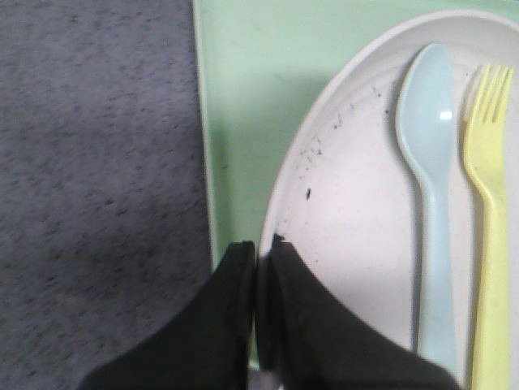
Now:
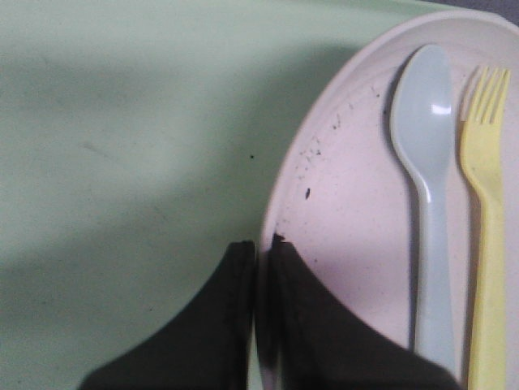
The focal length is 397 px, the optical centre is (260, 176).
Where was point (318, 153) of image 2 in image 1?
moved
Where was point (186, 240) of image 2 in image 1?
hidden
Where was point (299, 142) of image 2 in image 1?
moved
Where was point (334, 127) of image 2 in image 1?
moved
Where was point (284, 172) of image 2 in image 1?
moved
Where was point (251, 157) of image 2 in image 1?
hidden
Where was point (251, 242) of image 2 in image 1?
on the gripper
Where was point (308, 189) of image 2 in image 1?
moved
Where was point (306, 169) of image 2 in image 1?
moved
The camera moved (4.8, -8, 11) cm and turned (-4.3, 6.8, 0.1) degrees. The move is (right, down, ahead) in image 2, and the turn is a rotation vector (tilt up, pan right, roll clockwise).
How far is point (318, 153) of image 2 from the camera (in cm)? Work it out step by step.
Same point in image 1: it moved, so can't triangulate
Depth by eye ≈ 15.2 cm
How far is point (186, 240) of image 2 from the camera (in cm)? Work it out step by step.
Same point in image 1: hidden, so can't triangulate
Depth by eye ≈ 17.6 cm
